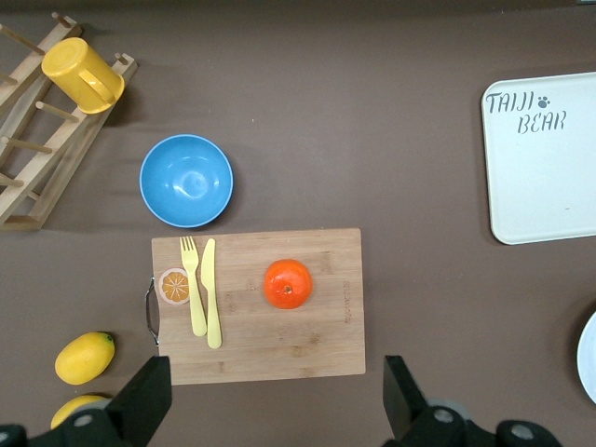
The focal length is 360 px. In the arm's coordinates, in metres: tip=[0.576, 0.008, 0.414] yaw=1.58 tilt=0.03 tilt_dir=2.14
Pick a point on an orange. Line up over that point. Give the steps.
Orange: at (289, 279)
Spot straight below the gripper: (289, 247)
Error right in the picture ~ 0.000 m
Error up in the picture ~ -0.040 m
Picture right, in the arm's axes = (cos(yaw), sin(yaw)) = (cos(1.58), sin(1.58)) = (-0.009, 1.000)
Picture up, in the arm's axes = (-sin(yaw), cos(yaw)) = (-1.000, -0.009)
Move = error right * picture right + error up * picture up = 0.000 * (-0.009, 1.000) + (-0.040) * (-1.000, -0.009) = (0.040, 0.000) m
Target = tip + move = (0.576, 0.008) + (0.040, 0.000) = (0.616, 0.008) m
Distance to move = sqrt(0.040**2 + 0.000**2) = 0.040 m
Lined up to begin with (within 0.02 m)? 0.040 >= 0.02, so no
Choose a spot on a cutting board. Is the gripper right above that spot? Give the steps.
Cutting board: at (311, 340)
Spot straight below the gripper: (289, 247)
Error right in the picture ~ 0.033 m
Error up in the picture ~ -0.149 m
Picture right, in the arm's axes = (cos(yaw), sin(yaw)) = (cos(1.58), sin(1.58)) = (-0.009, 1.000)
Picture up, in the arm's axes = (-sin(yaw), cos(yaw)) = (-1.000, -0.009)
Move = error right * picture right + error up * picture up = 0.033 * (-0.009, 1.000) + (-0.149) * (-1.000, -0.009) = (0.149, 0.034) m
Target = tip + move = (0.576, 0.008) + (0.149, 0.034) = (0.725, 0.042) m
Distance to move = sqrt(0.149**2 + 0.034**2) = 0.153 m
Lined up (within 0.02 m)? 0.153 >= 0.02, so no
